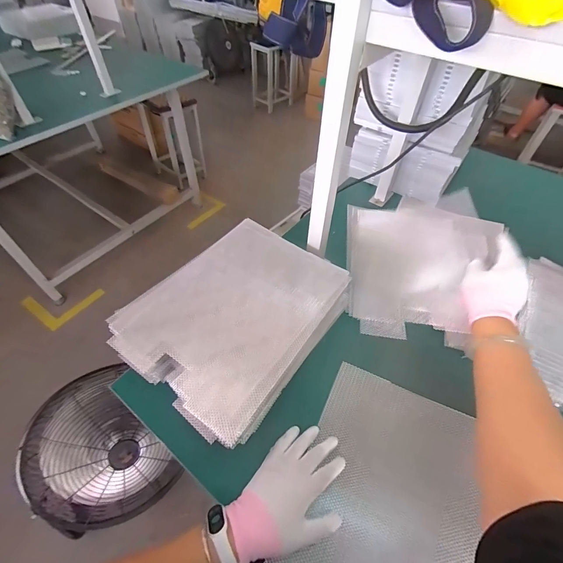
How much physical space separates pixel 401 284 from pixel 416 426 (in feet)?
0.865

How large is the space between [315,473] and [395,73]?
30.79 inches

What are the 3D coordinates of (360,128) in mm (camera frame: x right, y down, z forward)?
(200, -388, 799)

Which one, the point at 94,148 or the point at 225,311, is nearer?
the point at 225,311

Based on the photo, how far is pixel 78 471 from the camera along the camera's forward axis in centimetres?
81.2

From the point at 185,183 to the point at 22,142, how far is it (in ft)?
3.222

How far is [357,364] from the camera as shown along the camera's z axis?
0.569m

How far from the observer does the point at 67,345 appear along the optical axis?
1.499 m

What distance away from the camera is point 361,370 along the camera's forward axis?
56.1 centimetres

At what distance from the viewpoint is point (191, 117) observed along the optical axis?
1.770m

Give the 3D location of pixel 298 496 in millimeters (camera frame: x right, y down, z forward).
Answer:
(23, 282, 414)

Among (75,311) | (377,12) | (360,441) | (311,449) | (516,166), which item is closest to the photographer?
(377,12)

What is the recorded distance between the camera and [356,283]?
0.648 meters

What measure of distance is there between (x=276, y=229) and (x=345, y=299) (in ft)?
2.080

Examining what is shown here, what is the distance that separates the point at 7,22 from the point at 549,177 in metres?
2.295

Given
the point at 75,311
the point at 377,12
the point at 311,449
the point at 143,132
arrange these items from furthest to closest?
the point at 143,132 → the point at 75,311 → the point at 311,449 → the point at 377,12

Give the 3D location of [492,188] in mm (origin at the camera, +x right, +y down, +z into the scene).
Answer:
(604, -265, 901)

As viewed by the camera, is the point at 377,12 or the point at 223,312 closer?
the point at 377,12

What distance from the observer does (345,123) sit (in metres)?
0.445

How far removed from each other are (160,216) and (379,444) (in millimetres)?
1625

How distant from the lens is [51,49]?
4.680ft

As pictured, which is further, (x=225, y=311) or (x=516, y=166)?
(x=516, y=166)

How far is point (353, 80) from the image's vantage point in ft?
1.327
